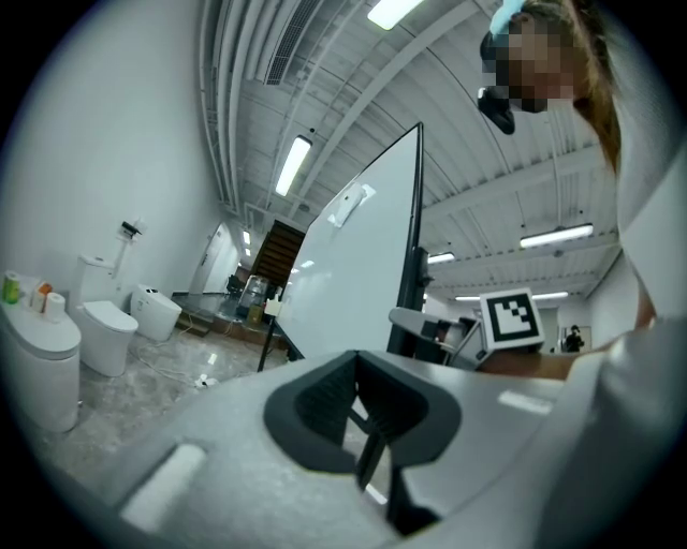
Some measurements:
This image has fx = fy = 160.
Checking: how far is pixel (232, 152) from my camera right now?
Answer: 1.47 m
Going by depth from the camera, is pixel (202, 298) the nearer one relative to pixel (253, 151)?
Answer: no
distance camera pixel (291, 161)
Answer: 1.55 m
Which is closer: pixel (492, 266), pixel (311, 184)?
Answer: pixel (311, 184)
